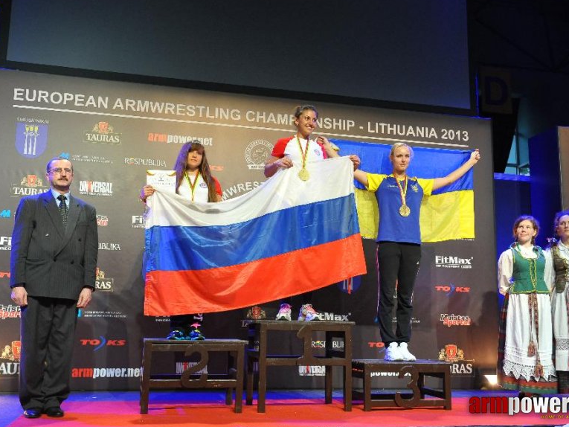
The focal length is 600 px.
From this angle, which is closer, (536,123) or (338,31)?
(338,31)

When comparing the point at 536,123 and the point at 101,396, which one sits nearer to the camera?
the point at 101,396

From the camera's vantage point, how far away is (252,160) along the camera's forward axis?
5.42 meters

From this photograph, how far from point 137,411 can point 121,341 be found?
121 cm

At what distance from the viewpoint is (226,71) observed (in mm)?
5735

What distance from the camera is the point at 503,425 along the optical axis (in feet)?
11.4

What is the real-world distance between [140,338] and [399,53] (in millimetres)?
3756

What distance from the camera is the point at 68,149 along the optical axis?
509cm

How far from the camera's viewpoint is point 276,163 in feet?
14.3

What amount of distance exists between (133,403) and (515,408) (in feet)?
8.53

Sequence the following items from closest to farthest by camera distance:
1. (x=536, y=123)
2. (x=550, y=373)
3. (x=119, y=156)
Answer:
(x=550, y=373), (x=119, y=156), (x=536, y=123)

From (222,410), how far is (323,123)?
2866 mm

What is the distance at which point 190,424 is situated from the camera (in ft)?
11.1

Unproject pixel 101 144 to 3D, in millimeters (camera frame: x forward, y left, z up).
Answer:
(5165, 1564, 588)

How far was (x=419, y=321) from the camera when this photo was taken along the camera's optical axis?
5570 mm

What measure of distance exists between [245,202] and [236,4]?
8.18ft

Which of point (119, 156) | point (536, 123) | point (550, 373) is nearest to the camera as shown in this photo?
point (550, 373)

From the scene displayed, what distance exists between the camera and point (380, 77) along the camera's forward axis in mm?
6082

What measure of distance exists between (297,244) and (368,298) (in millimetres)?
1498

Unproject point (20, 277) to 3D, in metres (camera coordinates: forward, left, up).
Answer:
(3.62, 1.58, -0.38)

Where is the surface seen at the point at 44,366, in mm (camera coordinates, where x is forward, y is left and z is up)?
(3753, 1486, -948)

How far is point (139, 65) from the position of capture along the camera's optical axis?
5548 millimetres
